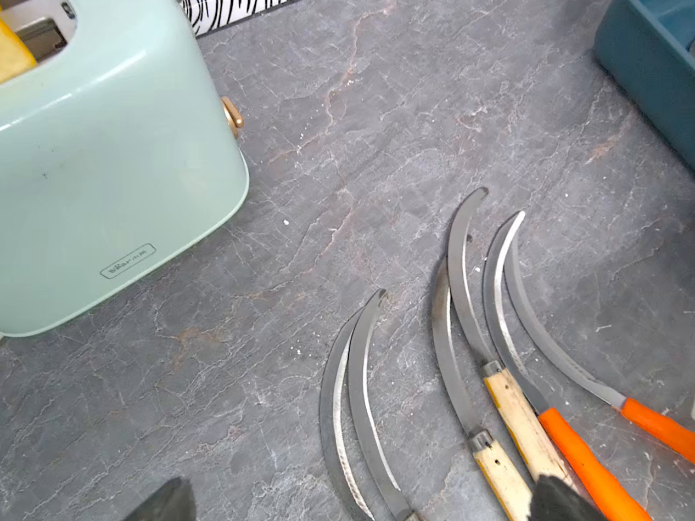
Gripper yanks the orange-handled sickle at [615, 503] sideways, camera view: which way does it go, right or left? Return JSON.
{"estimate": "left"}
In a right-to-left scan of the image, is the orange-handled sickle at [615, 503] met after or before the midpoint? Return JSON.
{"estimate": "before"}
